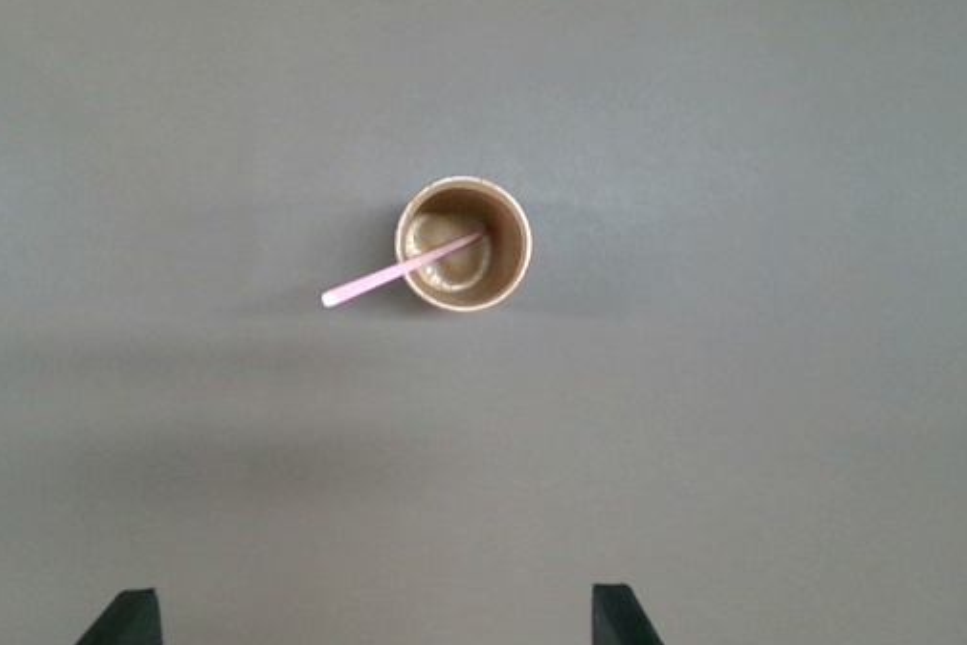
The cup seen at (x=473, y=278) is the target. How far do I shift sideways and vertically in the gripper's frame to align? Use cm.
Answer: right 4.9 centimetres, up 5.3 centimetres
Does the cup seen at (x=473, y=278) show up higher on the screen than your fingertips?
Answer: yes
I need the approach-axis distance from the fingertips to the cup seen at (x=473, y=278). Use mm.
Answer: 387 millimetres
